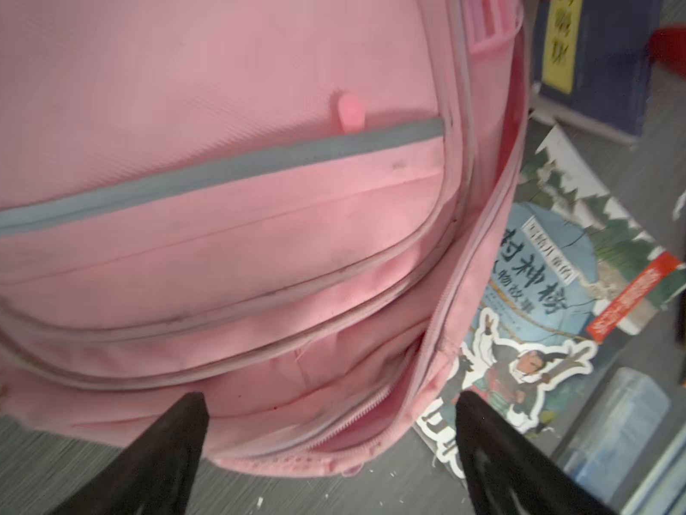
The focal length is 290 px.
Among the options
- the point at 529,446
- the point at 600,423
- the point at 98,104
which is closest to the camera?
the point at 529,446

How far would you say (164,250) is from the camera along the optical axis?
4.68 inches

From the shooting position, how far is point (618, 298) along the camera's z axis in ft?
0.853

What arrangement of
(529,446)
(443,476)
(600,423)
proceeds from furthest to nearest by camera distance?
(600,423), (443,476), (529,446)

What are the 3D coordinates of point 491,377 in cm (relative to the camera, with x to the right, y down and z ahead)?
(11.4, 8.7, 23.6)

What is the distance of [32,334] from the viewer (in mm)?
115

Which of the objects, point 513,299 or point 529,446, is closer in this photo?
point 529,446

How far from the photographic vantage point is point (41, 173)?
101mm

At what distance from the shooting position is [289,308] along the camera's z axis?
14.1 cm

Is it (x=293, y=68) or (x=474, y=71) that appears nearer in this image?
(x=293, y=68)

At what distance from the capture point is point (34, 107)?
9.8 centimetres

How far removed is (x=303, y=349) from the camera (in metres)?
0.149

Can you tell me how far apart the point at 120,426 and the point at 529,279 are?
0.280 m

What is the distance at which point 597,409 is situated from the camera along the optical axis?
0.267 m

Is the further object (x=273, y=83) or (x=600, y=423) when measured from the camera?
(x=600, y=423)

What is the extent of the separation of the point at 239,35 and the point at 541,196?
0.242 meters

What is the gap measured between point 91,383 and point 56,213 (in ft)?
0.242

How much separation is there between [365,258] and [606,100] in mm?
244

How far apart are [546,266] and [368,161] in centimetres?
19.6

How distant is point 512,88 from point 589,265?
169 mm

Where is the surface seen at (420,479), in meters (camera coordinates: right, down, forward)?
(0.057, 0.157, 0.227)

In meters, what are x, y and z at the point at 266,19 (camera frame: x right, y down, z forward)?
(-0.031, -0.089, 0.110)

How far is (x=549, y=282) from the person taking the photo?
0.807ft
